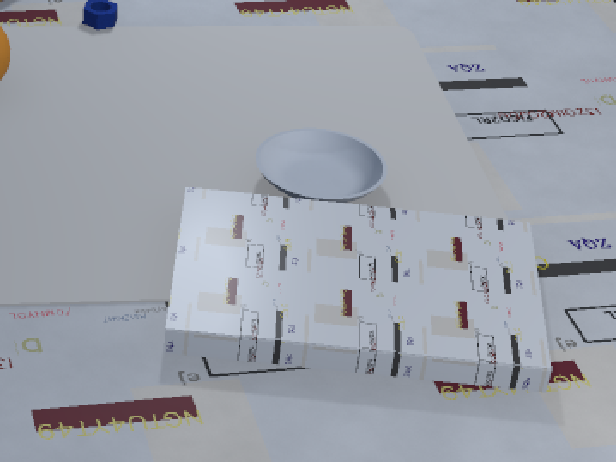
distant one of the book near (357, 291), the spot at (318, 86): The spot at (318, 86).
distant one of the spot at (402, 62), the spot at (345, 244): The spot at (402, 62).
distant one of the bowl near (321, 165), the spot at (191, 418): The bowl near (321, 165).
distant one of the spot at (321, 273), the nut near (100, 14): The nut near (100, 14).
the spot at (174, 291) distance from viewpoint: 1.13 m.
range to the spot at (369, 193): 1.26 m.
3D distance between the book near (357, 291) and the bowl near (321, 165): 0.17 m.
